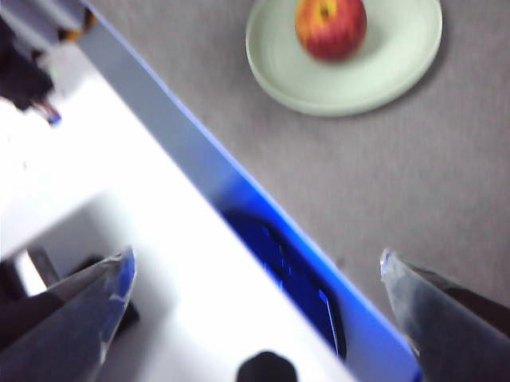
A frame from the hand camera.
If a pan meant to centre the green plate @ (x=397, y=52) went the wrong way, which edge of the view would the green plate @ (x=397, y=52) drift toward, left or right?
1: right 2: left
1
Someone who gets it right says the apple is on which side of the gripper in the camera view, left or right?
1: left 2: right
2
